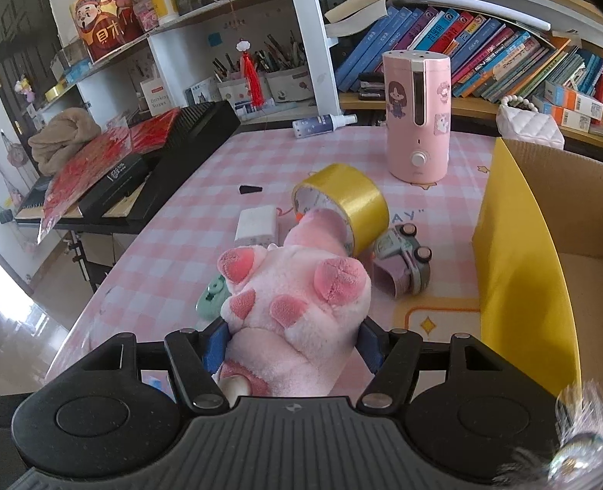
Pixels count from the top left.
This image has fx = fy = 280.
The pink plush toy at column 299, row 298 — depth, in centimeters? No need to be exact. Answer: Roughly 11 cm.
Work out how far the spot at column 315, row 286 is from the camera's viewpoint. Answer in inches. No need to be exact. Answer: About 5 in.
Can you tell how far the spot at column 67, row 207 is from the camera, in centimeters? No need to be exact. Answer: The camera is 50 cm from the spot at column 67, row 207.
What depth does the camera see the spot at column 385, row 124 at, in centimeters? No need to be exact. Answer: Roughly 49 cm.
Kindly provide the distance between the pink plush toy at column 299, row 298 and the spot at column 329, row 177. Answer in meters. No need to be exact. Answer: roughly 0.15 m
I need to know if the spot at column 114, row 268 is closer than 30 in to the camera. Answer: Yes.
